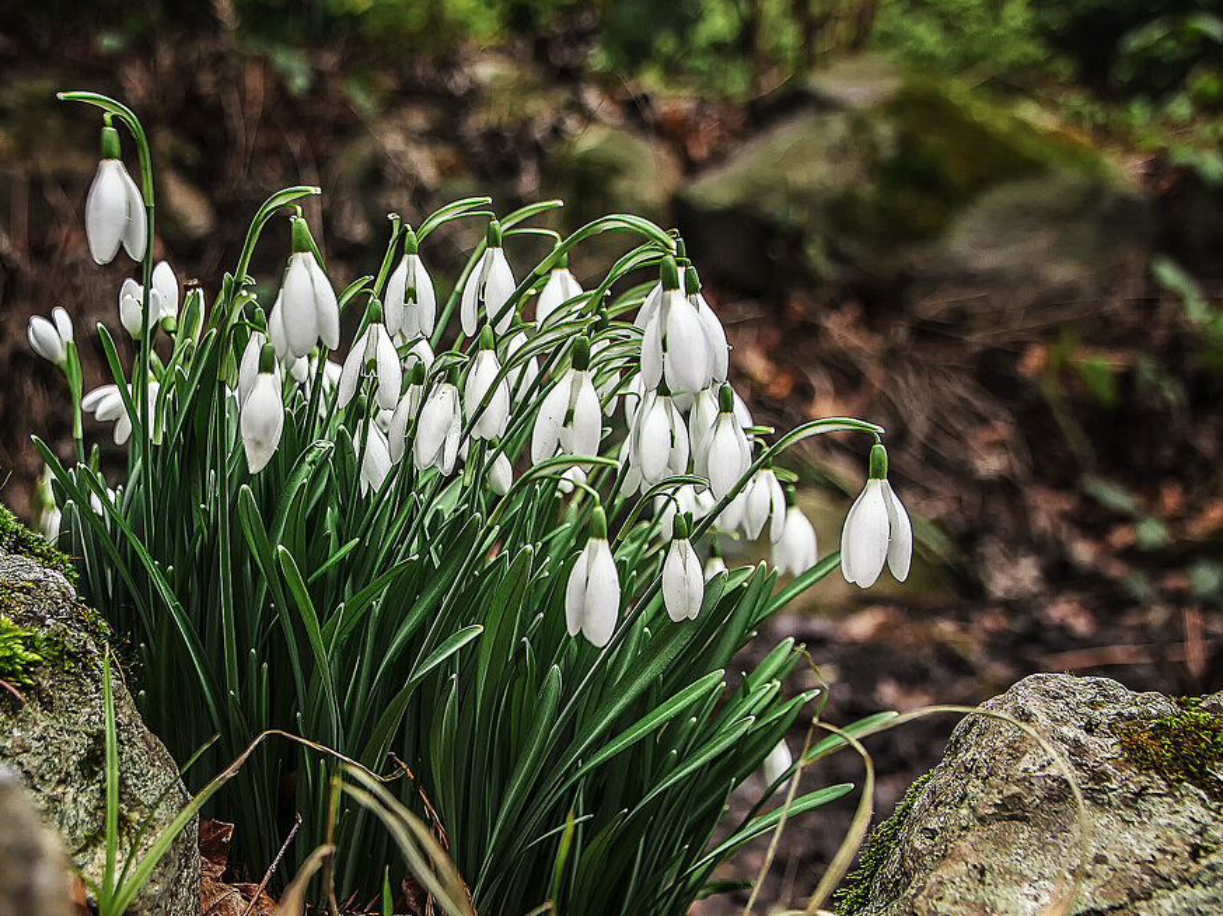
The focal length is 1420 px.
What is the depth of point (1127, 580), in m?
0.762
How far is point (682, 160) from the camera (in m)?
0.958
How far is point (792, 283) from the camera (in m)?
0.899
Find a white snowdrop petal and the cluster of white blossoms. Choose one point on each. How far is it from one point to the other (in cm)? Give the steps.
White snowdrop petal: at (866, 535), depth ≈ 29.0 cm
Cluster of white blossoms: at (505, 404), depth ≈ 30.7 cm
Difference in the image plane ≈ 7.9 cm
Depth difference = 30.7 - 29.0 = 1.7 cm
Distance = sqrt(difference in the image plane^2 + depth difference^2) = sqrt(7.9^2 + 1.7^2) = 8.1 cm
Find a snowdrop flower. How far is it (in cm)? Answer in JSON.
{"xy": [304, 304], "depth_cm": 28.2}
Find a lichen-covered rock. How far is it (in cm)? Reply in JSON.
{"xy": [915, 193], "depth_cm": 89.7}
